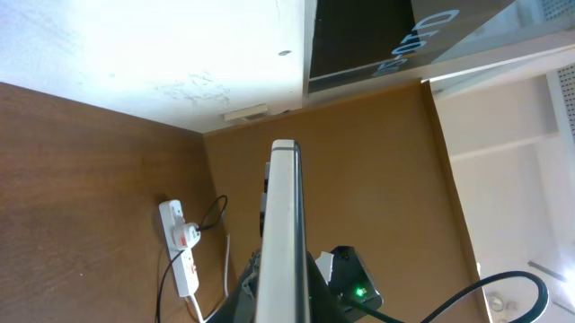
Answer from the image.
Tell me the distance from the viewpoint to the surface at (546, 187). [m] A rough figure will do. Answer: 2.41
Tell me how far into the scene the surface at (66, 298) sits, measured from the camera. [m] A rough figure will do. Answer: 0.36
Does the surface at (552, 163) appear deeper in the image than the surface at (61, 45)? Reply YES or NO. Answer: YES.
